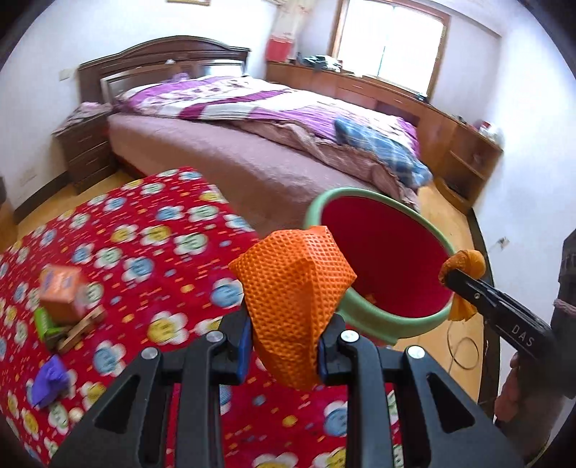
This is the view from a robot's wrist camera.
closer to camera: pixel (262, 226) or pixel (343, 152)? -> pixel (343, 152)
Along the optical axis, what's the offset from pixel (403, 140) to pixel (466, 202)? Measure in centimeters. A rough figure will do. Number only. -> 56
Seen from the camera, which is farther off, pixel (274, 240) or pixel (413, 82)? -> pixel (413, 82)
How far off is pixel (227, 337) from whoever took this picture? Measure in centimeters. A rough figure will do. Number only. -> 8
Between pixel (413, 82) and pixel (262, 226), how far is it? Measure in centimeters. A rough figure will do. Number only. -> 309
How much distance lies between pixel (403, 140) and pixel (227, 337), point to point? Measure in centimeters. A rough figure will do. Number only. -> 135
